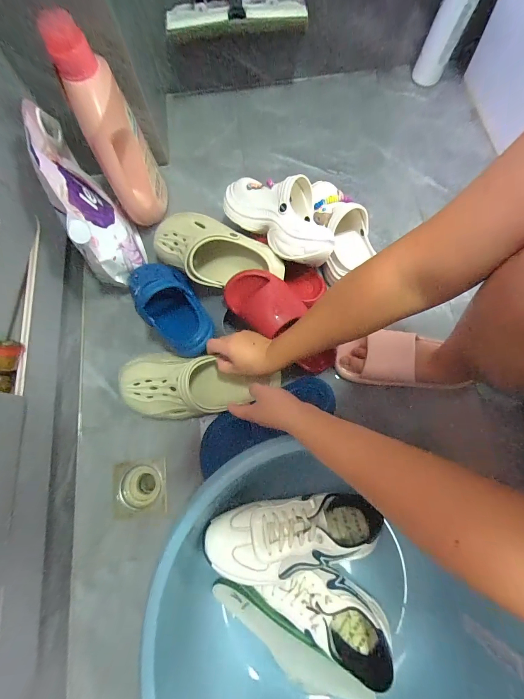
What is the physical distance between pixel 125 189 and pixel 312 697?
92.5cm

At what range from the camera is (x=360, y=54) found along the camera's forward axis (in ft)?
2.587

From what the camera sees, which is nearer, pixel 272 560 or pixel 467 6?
pixel 272 560

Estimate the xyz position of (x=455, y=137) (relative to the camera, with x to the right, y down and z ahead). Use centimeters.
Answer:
(51.8, -56.8, 78.4)

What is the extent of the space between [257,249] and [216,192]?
1.014 feet

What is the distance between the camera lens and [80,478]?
0.547 meters

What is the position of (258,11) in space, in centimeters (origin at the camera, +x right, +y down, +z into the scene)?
(-0.9, -76.7, 66.6)

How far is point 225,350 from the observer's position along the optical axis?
18.50 inches

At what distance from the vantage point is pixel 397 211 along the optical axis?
2.356 ft

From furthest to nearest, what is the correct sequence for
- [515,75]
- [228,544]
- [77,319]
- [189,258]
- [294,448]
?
[515,75] > [77,319] > [189,258] > [228,544] > [294,448]

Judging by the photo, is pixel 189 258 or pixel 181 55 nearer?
pixel 189 258

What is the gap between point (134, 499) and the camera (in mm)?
555

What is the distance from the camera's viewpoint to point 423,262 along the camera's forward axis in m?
0.288

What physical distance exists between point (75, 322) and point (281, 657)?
71.1 centimetres

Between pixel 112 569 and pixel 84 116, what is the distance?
2.521ft

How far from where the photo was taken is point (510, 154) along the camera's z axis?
0.233 metres

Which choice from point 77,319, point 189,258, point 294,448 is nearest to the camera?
point 294,448

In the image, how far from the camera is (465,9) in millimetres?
658

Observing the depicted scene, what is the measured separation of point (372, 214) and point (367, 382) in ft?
1.405

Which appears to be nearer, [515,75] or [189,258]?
[189,258]

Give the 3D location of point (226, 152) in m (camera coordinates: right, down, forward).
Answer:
(-0.095, -0.525, 0.781)

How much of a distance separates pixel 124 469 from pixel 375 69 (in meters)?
1.191

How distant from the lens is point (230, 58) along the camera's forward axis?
30.33 inches
